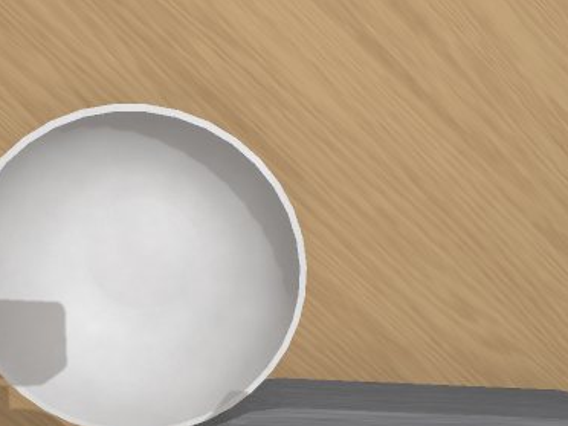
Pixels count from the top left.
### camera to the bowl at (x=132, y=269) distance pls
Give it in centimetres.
approx. 25.2 centimetres

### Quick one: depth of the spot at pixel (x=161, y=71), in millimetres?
approx. 241 millimetres

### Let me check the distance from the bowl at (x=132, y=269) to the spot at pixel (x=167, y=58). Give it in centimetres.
approx. 11.0 centimetres

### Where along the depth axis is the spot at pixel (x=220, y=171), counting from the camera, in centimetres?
approx. 23.6 centimetres

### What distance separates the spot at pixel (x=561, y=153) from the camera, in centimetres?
approx. 29.0 centimetres

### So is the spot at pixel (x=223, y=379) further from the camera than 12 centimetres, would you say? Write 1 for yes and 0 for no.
1

